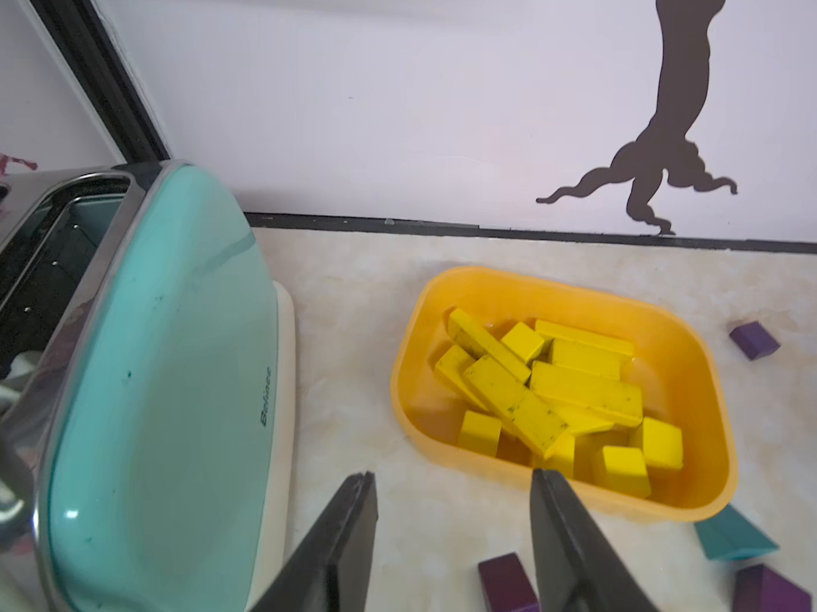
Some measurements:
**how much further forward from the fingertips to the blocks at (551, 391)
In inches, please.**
Looks like 7.4 in.

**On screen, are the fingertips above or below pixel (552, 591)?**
The fingertips appear above pixel (552, 591) in the image.

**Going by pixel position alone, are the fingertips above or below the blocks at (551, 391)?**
In the image, the fingertips are below the blocks at (551, 391).

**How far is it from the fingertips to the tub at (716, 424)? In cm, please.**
approx 27.8 cm

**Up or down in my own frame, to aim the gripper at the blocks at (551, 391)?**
It's down in the gripper's frame.

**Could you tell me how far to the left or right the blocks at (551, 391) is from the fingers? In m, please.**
That's 0.085 m to the right.

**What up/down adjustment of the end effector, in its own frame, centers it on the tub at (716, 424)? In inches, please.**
Move 5.2 in down.

